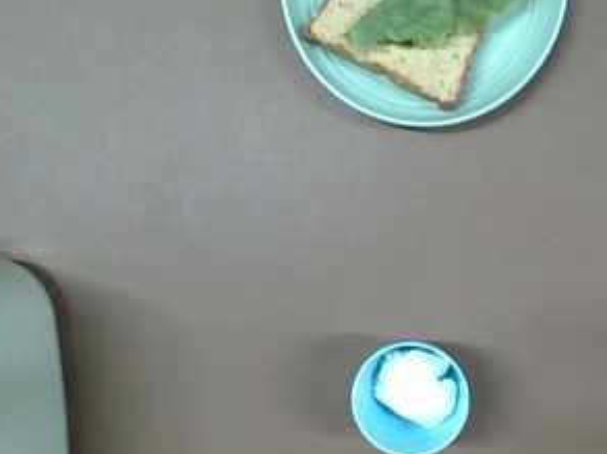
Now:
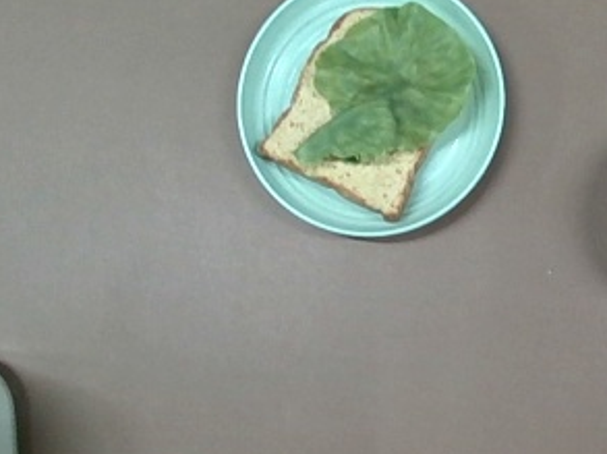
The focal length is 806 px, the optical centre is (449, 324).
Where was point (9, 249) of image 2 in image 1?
[35, 144]
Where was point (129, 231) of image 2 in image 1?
[165, 123]
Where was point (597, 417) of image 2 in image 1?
out of view
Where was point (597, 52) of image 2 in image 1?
out of view
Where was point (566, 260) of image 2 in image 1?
out of view
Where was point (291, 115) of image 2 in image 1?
out of view
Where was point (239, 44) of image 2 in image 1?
out of view
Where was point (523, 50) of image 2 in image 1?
out of view
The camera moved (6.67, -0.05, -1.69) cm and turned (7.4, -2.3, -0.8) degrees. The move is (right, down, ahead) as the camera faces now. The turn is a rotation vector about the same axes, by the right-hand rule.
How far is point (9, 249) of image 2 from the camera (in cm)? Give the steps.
In image 1: (35, 144)
Lens distortion: small
Without the rotation = (35, 144) rotated by (-7.4, 2.3, 0.8) degrees = (85, 248)
Parallax in x = 85 - 9 = 76 px
Pixels from centre = 85 - 449 = -364 px
Depth = (focal length * move right - pixels from centre * move ahead) / parallax = (806 * 6.67 - (-364) * (-1.69)) / 76 = (5376.02 - 615.16) / 76 = 4760.86 / 76 = 62.6 cm
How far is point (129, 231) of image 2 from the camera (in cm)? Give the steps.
In image 1: (165, 123)
Lens distortion: small
Without the rotation = (165, 123) rotated by (-7.4, 2.3, 0.8) degrees = (209, 229)
Parallax in x = 209 - 129 = 80 px
Pixels from centre = 209 - 449 = -240 px
Depth = (focal length * move right - pixels from centre * move ahead) / parallax = (806 * 6.67 - (-240) * (-1.69)) / 80 = (5376.02 - 405.6) / 80 = 4970.42 / 80 = 62.1 cm
